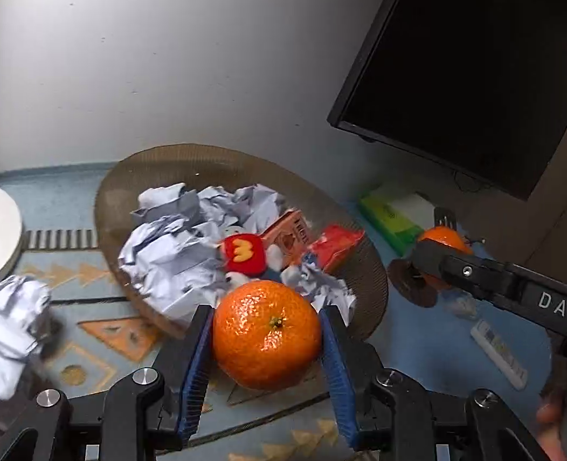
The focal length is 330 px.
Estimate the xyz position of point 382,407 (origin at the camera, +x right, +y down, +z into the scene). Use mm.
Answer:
(24, 42, 68)

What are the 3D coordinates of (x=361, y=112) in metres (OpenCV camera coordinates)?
(0.081, -0.120, 0.316)

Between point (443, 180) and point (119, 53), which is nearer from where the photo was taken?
point (119, 53)

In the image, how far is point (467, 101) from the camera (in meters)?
0.381

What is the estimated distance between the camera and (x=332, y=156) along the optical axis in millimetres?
495

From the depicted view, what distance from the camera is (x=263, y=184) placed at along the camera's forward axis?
0.387 metres

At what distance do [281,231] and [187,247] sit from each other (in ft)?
0.475

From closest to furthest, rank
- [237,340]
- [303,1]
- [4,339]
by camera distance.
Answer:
1. [237,340]
2. [4,339]
3. [303,1]

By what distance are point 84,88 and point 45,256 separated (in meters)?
0.168

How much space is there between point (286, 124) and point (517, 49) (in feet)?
1.258

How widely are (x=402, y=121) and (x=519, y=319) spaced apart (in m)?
0.471

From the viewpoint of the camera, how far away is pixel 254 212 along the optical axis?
1.178ft

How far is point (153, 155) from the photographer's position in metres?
0.306

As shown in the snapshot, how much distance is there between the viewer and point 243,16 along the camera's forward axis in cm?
29.5

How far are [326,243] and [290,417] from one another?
0.177 m

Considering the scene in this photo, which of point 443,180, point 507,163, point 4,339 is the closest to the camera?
point 4,339

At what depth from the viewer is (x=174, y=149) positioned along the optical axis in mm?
327

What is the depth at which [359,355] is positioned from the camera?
8.8 cm

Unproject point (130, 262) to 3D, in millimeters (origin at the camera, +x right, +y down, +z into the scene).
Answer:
(-113, 24, 226)

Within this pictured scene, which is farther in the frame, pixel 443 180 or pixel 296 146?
pixel 443 180

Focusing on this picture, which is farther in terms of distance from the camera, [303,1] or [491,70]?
[491,70]

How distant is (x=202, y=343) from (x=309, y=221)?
0.297 m

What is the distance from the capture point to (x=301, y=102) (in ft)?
1.328
